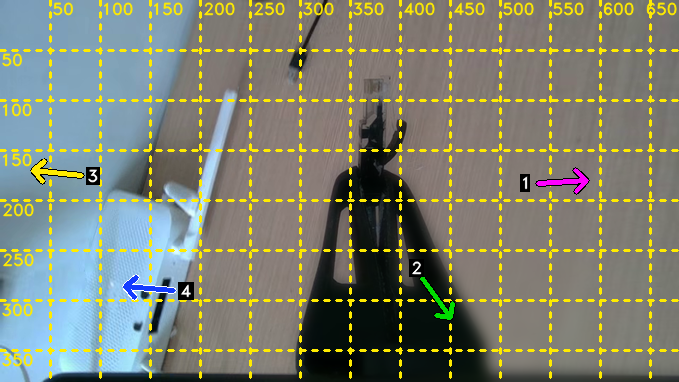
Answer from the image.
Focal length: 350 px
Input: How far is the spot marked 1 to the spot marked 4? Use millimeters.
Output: about 433 millimeters
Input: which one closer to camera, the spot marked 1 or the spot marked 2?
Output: the spot marked 2
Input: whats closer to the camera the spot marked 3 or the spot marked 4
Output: the spot marked 3
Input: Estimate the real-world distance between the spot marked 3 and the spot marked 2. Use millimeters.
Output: about 397 millimeters
